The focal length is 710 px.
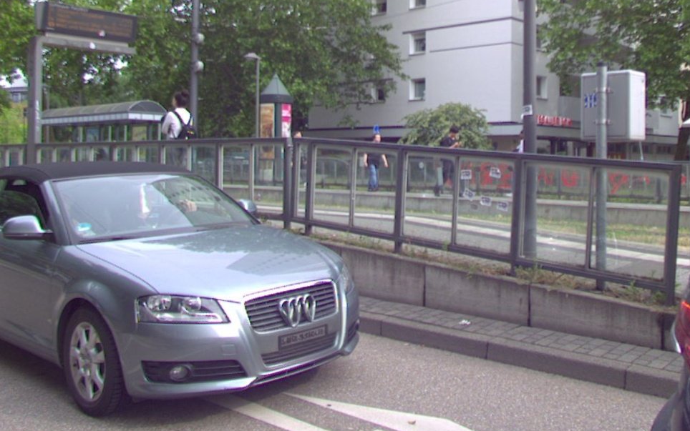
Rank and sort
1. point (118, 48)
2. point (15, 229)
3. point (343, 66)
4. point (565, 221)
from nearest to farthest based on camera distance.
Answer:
point (15, 229) → point (118, 48) → point (565, 221) → point (343, 66)

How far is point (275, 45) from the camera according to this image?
115 ft

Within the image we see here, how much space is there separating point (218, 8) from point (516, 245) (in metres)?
34.3

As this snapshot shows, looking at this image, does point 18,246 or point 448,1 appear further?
point 448,1

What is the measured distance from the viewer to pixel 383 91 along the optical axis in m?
40.5

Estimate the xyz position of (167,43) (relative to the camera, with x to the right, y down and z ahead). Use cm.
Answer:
(-948, -905, 3844)

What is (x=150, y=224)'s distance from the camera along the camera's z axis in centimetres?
538

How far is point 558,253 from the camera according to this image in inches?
245

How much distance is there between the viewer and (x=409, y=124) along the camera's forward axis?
119ft

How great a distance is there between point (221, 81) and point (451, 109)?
66.9ft

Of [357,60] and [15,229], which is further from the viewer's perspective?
[357,60]

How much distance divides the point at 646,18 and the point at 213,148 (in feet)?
111

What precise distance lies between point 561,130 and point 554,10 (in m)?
7.52

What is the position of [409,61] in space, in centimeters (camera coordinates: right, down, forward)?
(373, -848, 3984)

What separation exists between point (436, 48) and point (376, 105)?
19.3ft

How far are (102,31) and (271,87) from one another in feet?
68.3

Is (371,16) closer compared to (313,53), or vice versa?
(313,53)

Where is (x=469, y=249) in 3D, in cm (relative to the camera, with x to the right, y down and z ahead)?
(102, 27, 575)

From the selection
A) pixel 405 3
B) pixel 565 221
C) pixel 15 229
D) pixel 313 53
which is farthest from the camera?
pixel 405 3

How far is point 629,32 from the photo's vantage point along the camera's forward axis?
32.0 m

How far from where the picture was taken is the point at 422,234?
721 centimetres

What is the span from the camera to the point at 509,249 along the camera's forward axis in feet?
20.9

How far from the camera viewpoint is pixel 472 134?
33.5 meters
